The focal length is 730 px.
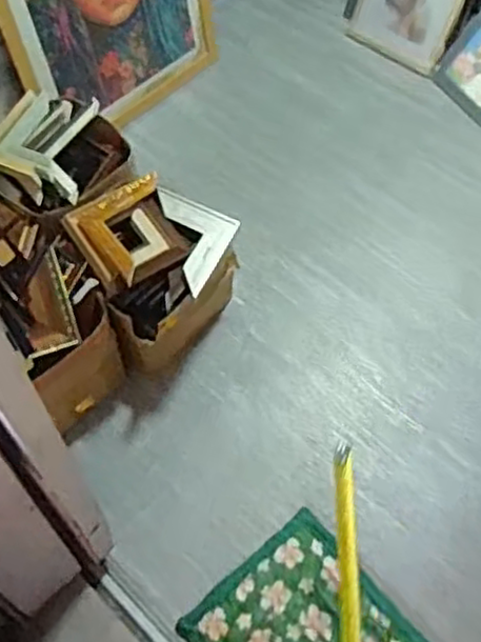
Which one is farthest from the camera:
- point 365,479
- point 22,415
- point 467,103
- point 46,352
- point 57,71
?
point 467,103

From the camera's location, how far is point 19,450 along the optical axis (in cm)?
91.4

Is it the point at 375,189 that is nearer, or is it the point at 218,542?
the point at 218,542

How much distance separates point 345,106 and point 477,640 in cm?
138.8

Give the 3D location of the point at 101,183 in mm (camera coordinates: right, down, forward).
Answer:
(-294, -291, 1521)

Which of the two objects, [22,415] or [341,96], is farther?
[341,96]

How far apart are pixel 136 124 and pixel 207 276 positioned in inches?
28.90

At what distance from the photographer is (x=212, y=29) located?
7.088ft

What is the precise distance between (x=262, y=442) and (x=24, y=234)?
663 millimetres

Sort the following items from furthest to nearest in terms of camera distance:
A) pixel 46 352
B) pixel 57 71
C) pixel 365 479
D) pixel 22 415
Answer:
pixel 57 71
pixel 365 479
pixel 46 352
pixel 22 415

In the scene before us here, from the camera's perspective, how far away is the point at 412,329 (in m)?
1.73

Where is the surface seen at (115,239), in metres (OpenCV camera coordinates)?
(-0.250, -0.164, 1.449)

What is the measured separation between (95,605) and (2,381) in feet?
2.37

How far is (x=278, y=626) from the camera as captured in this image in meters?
1.42

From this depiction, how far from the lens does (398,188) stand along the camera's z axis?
2.05 meters

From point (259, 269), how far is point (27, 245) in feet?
1.86

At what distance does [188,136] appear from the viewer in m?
2.00

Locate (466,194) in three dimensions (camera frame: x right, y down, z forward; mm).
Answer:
(619, -350, 2005)

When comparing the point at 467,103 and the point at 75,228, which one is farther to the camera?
the point at 467,103

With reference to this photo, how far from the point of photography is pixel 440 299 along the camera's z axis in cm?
179.1

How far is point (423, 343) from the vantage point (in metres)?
1.69

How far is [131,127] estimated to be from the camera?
1969 millimetres

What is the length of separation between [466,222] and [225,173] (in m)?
0.67
